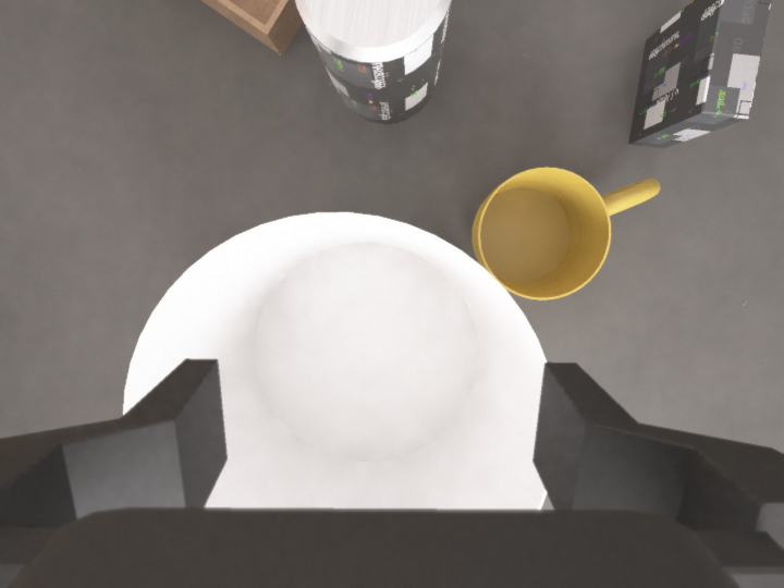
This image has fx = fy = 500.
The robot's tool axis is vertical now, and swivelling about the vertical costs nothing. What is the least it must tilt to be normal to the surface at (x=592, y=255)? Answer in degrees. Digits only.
89
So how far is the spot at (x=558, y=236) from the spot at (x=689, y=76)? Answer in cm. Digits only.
11.0
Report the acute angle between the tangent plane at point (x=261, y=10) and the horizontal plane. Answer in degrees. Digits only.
0
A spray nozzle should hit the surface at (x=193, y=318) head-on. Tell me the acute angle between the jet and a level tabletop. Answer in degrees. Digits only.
4
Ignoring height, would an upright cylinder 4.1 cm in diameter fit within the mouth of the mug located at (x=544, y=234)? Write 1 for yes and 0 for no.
1
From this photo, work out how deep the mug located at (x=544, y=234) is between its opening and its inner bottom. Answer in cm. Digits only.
5.5
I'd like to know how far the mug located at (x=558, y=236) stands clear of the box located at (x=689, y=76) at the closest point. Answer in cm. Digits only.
2.5
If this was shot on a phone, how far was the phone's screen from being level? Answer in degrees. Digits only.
6
